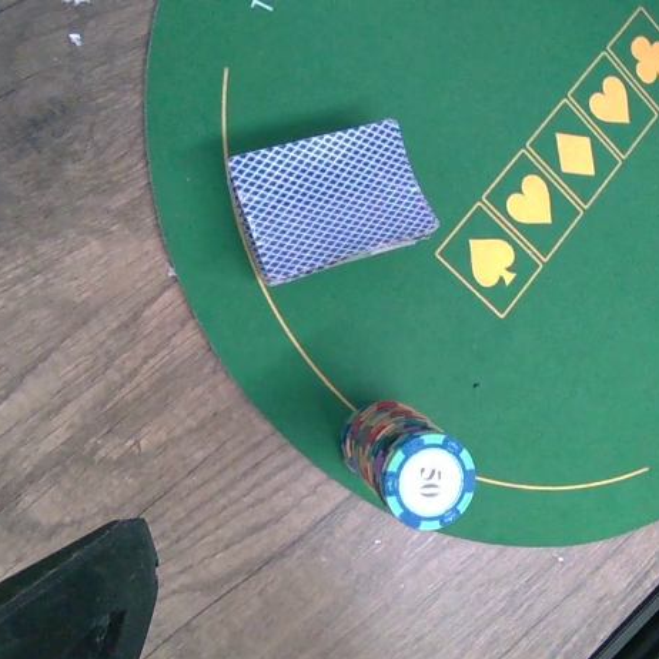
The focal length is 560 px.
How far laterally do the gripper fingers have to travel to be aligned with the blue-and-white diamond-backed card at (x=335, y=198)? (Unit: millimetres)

36 millimetres left

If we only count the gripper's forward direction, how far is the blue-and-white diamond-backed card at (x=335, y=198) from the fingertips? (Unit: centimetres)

20.1 centimetres

